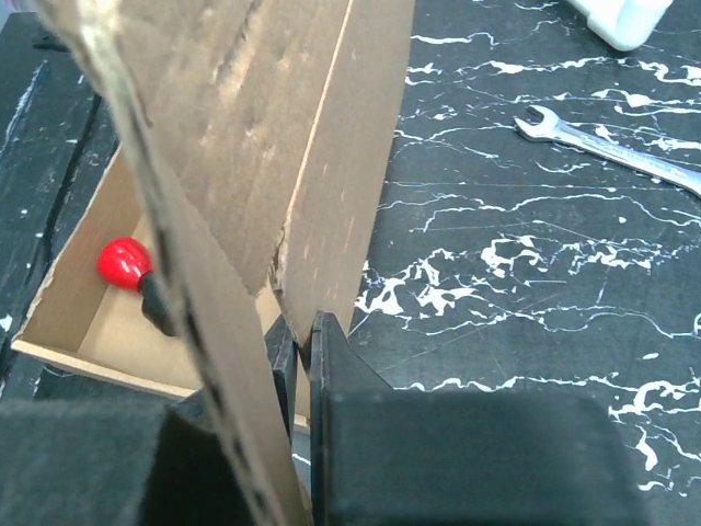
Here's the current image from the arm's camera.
| real distance the spot at (x=36, y=338) to the spot at (x=571, y=110) (centimetres) | 43.3 |
| the spot at (x=571, y=110) camera range (centimetres) | 40.4 |
| farther of the spot at (x=131, y=242) and the spot at (x=699, y=148) | spot at (x=699, y=148) |
